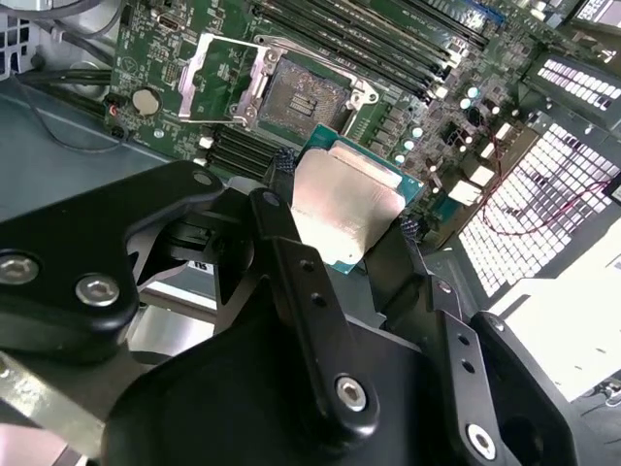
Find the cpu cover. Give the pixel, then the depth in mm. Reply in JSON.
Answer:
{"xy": [189, 87], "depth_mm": 249}

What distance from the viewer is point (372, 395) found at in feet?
0.212

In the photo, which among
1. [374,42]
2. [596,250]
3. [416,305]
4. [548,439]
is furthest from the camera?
[374,42]

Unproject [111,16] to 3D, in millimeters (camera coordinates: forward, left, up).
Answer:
(283, 147, 160)

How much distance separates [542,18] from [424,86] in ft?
0.301

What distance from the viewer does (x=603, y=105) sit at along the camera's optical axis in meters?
0.214

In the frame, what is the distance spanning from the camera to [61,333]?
57mm

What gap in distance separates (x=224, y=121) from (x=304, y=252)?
0.817ft

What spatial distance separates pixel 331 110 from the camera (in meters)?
0.305

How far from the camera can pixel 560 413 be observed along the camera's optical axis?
8.6 centimetres

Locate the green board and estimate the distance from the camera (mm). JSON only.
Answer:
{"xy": [156, 58], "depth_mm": 287}

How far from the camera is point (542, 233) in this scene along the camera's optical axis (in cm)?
24.5

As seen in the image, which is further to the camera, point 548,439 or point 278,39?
point 278,39

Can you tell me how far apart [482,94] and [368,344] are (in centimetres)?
27.8

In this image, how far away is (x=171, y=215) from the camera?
0.295ft

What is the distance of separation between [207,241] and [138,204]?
0.081 ft

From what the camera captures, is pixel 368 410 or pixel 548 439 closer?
pixel 368 410

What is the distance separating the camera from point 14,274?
59 millimetres

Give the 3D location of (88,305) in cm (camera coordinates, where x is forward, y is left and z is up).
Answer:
(6.0, 3.5, -1.2)
